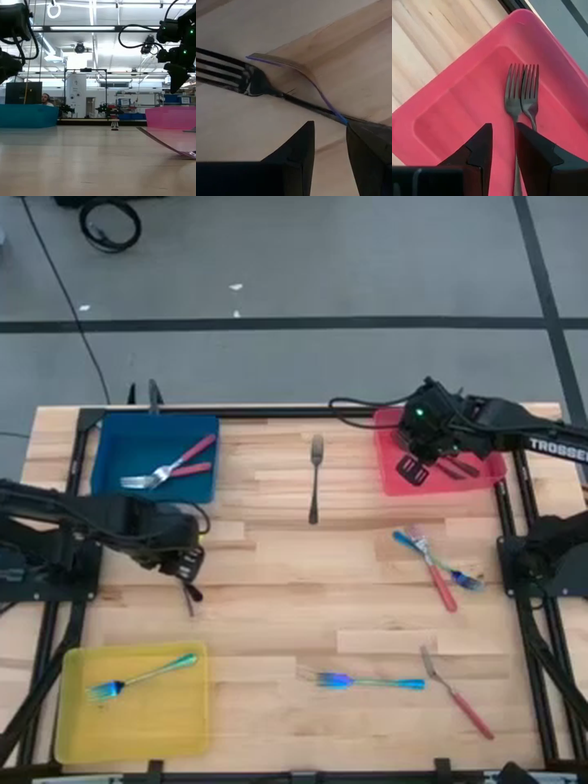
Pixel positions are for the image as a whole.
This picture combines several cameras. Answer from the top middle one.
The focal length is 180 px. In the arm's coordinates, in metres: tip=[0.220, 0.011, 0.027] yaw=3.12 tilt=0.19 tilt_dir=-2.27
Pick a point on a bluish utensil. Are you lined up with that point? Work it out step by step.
Bluish utensil: pixel (308, 74)
Where the gripper would land: (323, 111)
Error right in the image ~ -0.013 m
Error up in the image ~ 0.033 m
Image right, in the arm's axes = (cos(yaw), sin(yaw)) = (cos(3.12), sin(3.12)) = (-1.000, 0.022)
Image up, in the arm's axes = (-sin(yaw), cos(yaw)) = (-0.022, -1.000)
Move = error right * image right + error up * image up = -0.013 * (-1.000, 0.022) + 0.033 * (-0.022, -1.000) = (0.012, -0.033) m
Target = tip + move = (0.220, 0.011) + (0.012, -0.033) = (0.232, -0.022) m
Distance to move = sqrt(0.012**2 + (-0.033)**2) = 0.035 m
Lined up (within 0.02 m)? 0.035 >= 0.02, so no
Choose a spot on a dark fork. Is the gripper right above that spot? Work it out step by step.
Dark fork: pixel (240, 81)
Where the gripper would land: (323, 111)
Error right in the image ~ -0.066 m
Error up in the image ~ 0.028 m
Image right, in the arm's axes = (cos(yaw), sin(yaw)) = (cos(3.12), sin(3.12)) = (-1.000, 0.022)
Image up, in the arm's axes = (-sin(yaw), cos(yaw)) = (-0.022, -1.000)
Move = error right * image right + error up * image up = -0.066 * (-1.000, 0.022) + 0.028 * (-0.022, -1.000) = (0.065, -0.029) m
Target = tip + move = (0.220, 0.011) + (0.065, -0.029) = (0.285, -0.018) m
Distance to move = sqrt(0.065**2 + (-0.029)**2) = 0.071 m
Lined up (within 0.02 m)? 0.071 >= 0.02, so no
